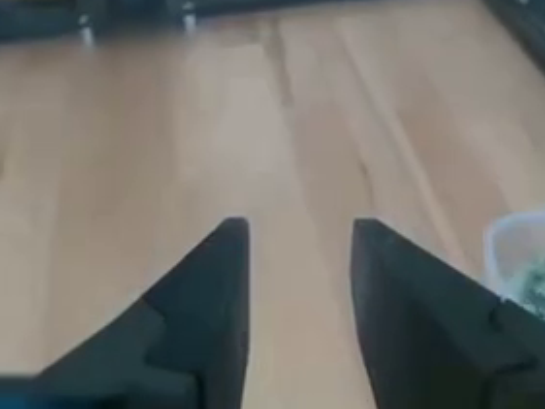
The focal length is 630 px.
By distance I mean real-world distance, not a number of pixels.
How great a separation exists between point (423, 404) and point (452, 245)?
0.369 m

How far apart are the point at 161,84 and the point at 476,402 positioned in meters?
0.540

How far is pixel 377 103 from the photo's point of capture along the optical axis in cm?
54.4

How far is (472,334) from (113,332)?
1.50 inches

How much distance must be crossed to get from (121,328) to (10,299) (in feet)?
1.253

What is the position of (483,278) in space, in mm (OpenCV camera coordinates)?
(135, 47, 414)

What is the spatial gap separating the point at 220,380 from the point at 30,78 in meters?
0.590

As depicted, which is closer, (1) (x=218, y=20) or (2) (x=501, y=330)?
(2) (x=501, y=330)

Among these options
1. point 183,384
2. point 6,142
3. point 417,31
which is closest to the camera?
point 183,384

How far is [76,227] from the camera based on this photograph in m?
0.455

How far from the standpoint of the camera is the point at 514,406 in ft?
0.196

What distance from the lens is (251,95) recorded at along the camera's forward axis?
556mm

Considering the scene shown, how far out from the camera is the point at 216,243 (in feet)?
0.299

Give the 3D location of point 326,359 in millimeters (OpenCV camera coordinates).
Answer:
(31, 90, 376)

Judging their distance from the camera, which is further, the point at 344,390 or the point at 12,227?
the point at 12,227

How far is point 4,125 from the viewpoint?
54.2cm

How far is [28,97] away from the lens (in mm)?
568

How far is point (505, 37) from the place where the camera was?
61.0 cm

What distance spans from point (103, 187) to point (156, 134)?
6.9 cm

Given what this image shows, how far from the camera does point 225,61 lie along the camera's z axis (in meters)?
0.597

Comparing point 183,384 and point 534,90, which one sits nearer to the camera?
point 183,384

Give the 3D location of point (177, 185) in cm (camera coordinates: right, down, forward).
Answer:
(-7.4, -1.5, 48.3)

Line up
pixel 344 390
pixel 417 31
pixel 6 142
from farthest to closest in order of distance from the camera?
pixel 417 31, pixel 6 142, pixel 344 390
